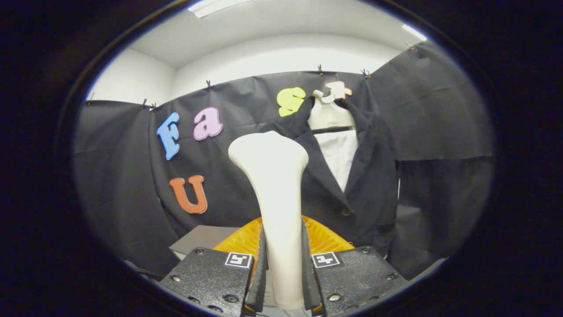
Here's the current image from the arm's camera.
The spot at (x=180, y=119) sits 28.8 in from the camera.
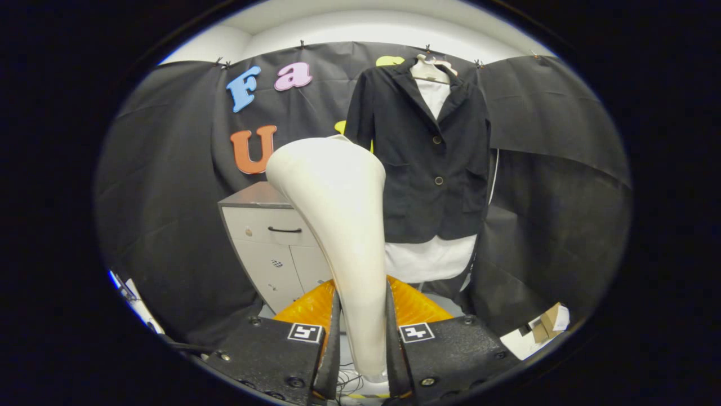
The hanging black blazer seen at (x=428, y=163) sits 17.8 in from the camera.
